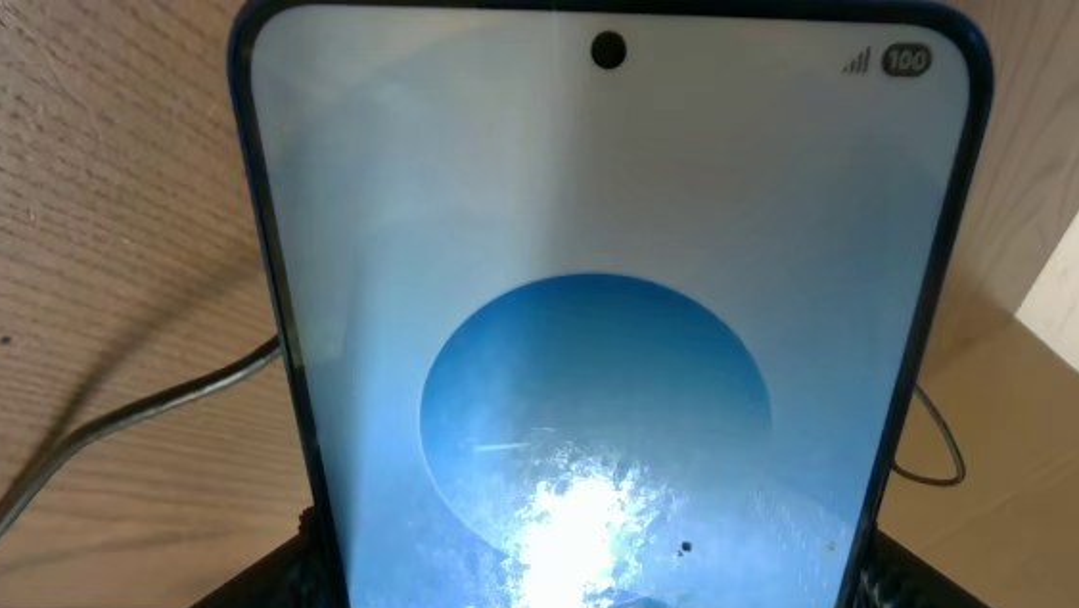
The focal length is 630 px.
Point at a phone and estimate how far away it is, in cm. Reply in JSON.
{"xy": [606, 200], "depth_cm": 6.8}
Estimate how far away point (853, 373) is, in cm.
7.6
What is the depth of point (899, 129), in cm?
6.4
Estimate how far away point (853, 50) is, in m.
0.061
